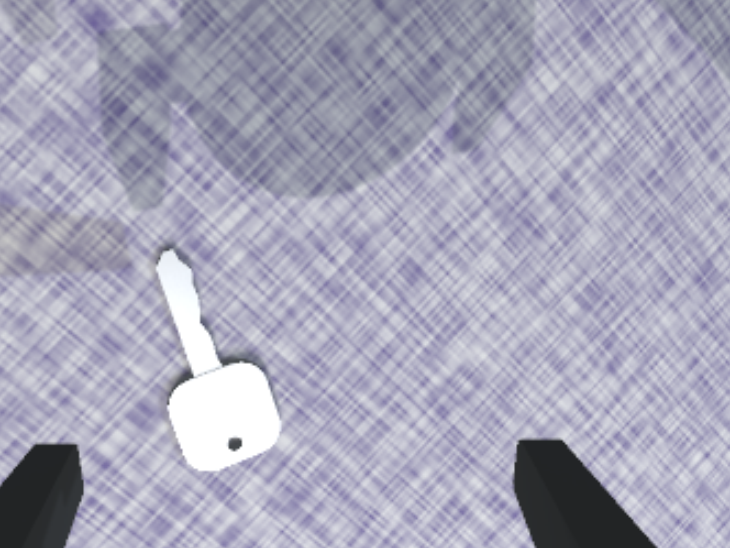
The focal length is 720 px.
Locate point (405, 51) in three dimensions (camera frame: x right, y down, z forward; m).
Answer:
(0.010, -0.057, 0.183)

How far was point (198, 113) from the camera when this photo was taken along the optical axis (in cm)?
16.9

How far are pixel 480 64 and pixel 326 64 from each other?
4.2cm

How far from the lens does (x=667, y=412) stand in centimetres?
23.6

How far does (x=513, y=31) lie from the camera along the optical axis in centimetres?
19.1

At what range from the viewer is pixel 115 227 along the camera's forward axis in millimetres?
168

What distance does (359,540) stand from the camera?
20.9cm

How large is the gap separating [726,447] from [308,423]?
0.461ft

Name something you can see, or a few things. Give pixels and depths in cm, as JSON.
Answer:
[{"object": "key", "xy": [214, 386], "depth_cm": 18.2}]

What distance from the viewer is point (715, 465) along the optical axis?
24.7cm

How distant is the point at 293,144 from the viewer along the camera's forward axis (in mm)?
178

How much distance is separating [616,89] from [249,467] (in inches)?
5.68

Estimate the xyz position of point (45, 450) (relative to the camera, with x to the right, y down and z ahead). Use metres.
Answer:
(-0.050, 0.027, 0.108)

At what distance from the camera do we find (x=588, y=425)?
227 mm
